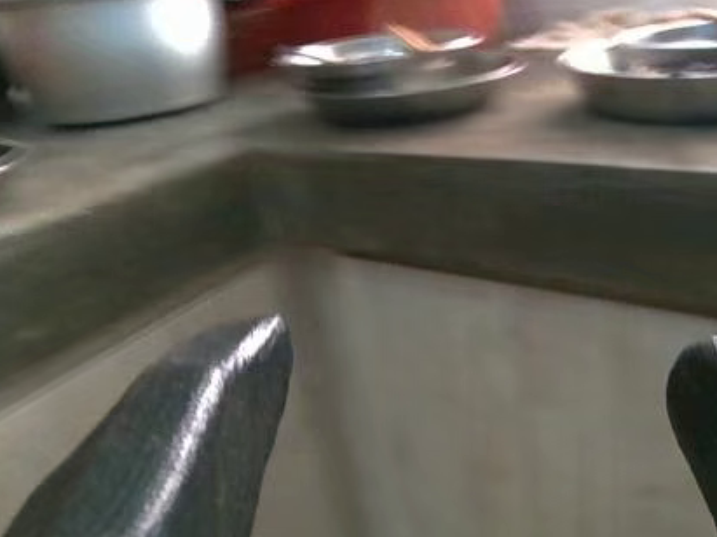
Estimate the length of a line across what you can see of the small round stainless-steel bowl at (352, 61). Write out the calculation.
Real size ≈ 15.0 cm
Edges: (284, 69), (476, 49)
Apparent size = sqrt((476 - 284)^2 + (69 - 49)^2) = 193 px
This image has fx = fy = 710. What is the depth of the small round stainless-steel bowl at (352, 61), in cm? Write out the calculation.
Distance = focal length * real size / apparent size = 710 * 15.0 / 193 = 55.2 cm
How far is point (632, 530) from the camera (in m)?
0.527
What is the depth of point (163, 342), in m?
0.472
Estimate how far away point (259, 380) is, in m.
0.089
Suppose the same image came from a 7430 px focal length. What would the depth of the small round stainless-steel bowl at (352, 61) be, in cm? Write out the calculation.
Distance = focal length * real size / apparent size = 7430 * 15.0 / 193 = 577.5 cm
